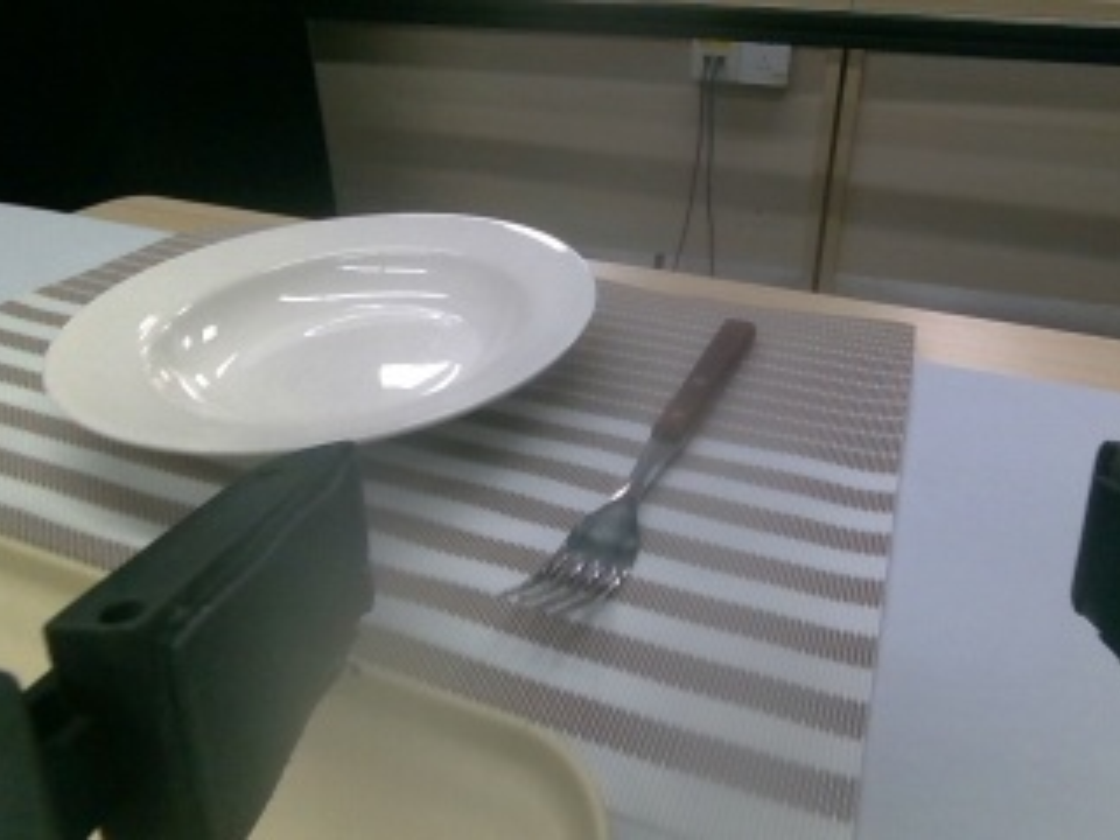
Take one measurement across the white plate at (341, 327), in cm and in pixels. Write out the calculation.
Physical size ~ 20.2 cm
Opposite edges: (48, 371), (592, 296)
Size in pixels = sqrt((592 - 48)**2 + (371 - 296)**2) = 549 px
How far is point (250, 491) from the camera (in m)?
0.077
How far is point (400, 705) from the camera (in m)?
0.187
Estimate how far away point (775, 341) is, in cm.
36.4
